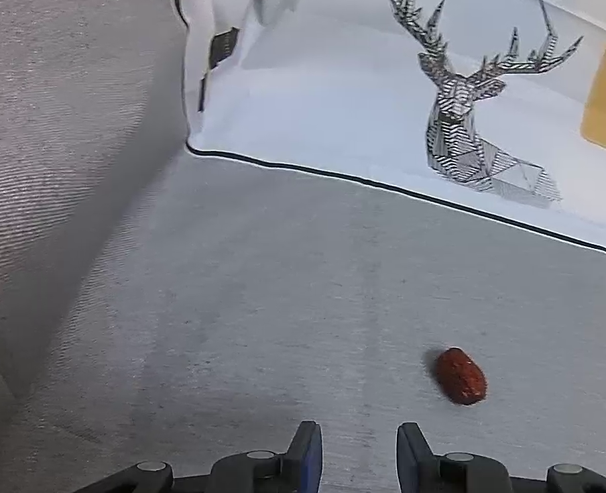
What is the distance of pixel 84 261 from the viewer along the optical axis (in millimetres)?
212

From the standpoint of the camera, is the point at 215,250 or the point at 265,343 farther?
the point at 215,250

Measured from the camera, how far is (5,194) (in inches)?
5.36

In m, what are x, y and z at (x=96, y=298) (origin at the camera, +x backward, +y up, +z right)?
(-0.235, -0.023, -0.104)

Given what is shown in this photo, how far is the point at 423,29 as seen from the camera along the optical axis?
1.244ft

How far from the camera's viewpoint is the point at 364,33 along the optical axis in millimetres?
377

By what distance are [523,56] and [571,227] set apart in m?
0.158

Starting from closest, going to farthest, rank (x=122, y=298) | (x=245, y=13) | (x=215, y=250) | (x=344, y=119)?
(x=122, y=298)
(x=215, y=250)
(x=245, y=13)
(x=344, y=119)

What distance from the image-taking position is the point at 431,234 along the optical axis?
32.6 cm

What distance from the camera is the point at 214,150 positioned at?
33.7 cm

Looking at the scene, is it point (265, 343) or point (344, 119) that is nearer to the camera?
point (265, 343)

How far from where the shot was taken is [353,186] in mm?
340

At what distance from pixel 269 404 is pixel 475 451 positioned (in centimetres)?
11.1

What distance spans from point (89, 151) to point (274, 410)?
145 millimetres

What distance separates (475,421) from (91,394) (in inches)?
7.82

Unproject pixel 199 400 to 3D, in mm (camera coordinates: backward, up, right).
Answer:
(-228, -72, -51)

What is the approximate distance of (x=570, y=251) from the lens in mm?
347
